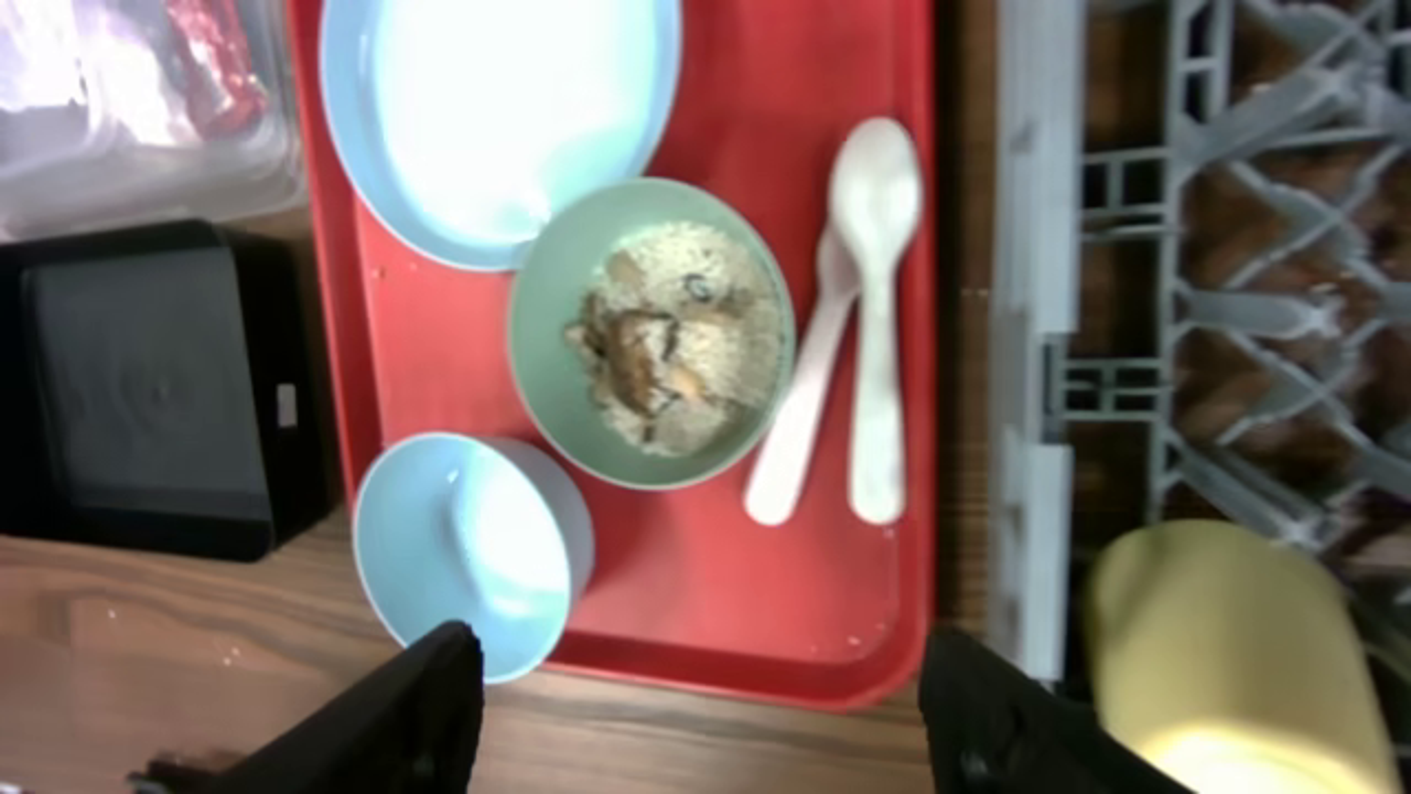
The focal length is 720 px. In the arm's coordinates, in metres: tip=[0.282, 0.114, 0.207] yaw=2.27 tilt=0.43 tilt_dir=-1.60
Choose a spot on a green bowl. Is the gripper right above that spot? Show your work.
Green bowl: pixel (633, 206)
Spot straight below the gripper: (865, 411)
Error right in the picture ≈ -0.091 m
Error up in the picture ≈ 0.081 m
Picture right, in the arm's axes = (cos(yaw), sin(yaw)) = (cos(2.27), sin(2.27)) = (-0.644, 0.765)
Picture up, in the arm's axes = (-sin(yaw), cos(yaw)) = (-0.765, -0.644)
Move = error right × picture right + error up × picture up = -0.091 × (-0.644, 0.765) + 0.081 × (-0.765, -0.644) = (-0.003, -0.122) m
New position = tip + move = (0.282, 0.114) + (-0.003, -0.122) = (0.279, -0.008) m
Distance to move = √((-0.003)² + (-0.122)²) = 0.122 m
Lined up (within 0.02 m)? 0.122 ≥ 0.02, so no
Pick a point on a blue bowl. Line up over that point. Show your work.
Blue bowl: pixel (497, 100)
Spot straight below the gripper: (865, 411)
Error right in the picture ≈ -0.173 m
Error up in the picture ≈ 0.135 m
Picture right, in the arm's axes = (cos(yaw), sin(yaw)) = (cos(2.27), sin(2.27)) = (-0.644, 0.765)
Picture up, in the arm's axes = (-sin(yaw), cos(yaw)) = (-0.765, -0.644)
Move = error right × picture right + error up × picture up = -0.173 × (-0.644, 0.765) + 0.135 × (-0.765, -0.644) = (0.008, -0.219) m
New position = tip + move = (0.282, 0.114) + (0.008, -0.219) = (0.290, -0.105) m
Distance to move = √(0.008² + (-0.219)²) = 0.219 m
Lined up to begin with (within 0.02 m)? 0.219 ≥ 0.02, so no
